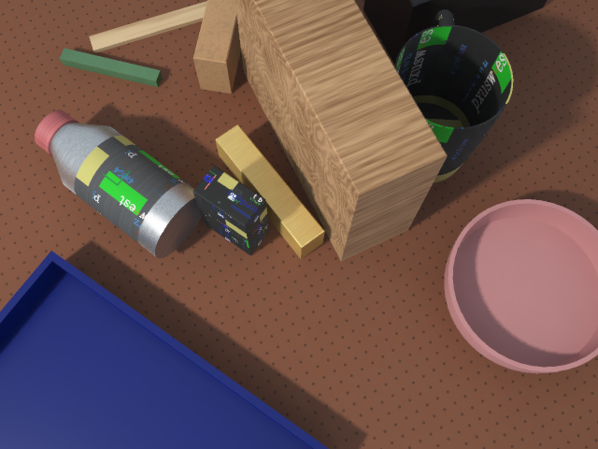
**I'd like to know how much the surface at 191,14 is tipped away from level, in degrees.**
0

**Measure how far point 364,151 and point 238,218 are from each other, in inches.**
3.8

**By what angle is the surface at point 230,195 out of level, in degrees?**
0

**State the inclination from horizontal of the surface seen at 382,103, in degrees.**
0

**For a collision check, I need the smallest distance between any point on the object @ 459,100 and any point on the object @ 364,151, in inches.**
0.3

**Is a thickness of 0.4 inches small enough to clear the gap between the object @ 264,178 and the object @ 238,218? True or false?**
false

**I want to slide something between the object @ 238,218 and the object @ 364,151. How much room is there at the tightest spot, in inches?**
1.4

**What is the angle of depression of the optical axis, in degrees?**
71

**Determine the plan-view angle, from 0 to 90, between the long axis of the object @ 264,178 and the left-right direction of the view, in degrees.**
53

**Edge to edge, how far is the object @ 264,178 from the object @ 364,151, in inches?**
0.2

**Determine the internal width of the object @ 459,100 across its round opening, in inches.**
2.8

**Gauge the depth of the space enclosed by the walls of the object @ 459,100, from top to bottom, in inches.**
3.5

